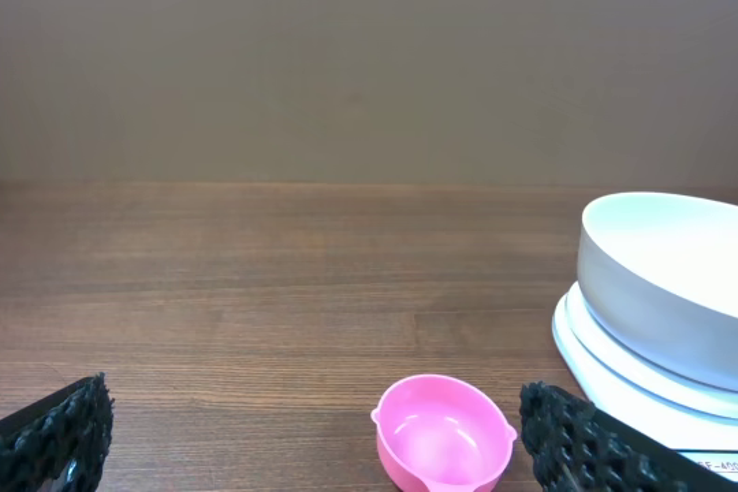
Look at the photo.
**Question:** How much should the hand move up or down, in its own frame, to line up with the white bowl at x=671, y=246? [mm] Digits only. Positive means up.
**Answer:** -82

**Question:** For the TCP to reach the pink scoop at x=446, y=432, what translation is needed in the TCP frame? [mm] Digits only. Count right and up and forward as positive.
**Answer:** (72, -146, 120)

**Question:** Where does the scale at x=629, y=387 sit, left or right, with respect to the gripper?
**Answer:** right

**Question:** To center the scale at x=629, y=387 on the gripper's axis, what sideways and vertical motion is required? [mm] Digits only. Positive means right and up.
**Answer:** (195, -133)

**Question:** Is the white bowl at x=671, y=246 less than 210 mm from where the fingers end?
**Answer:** No.

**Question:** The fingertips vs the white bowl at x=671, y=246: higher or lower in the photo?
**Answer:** Lower.

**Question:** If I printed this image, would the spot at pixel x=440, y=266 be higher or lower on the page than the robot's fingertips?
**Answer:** Higher.

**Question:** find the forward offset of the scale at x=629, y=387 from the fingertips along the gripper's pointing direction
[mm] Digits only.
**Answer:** 144

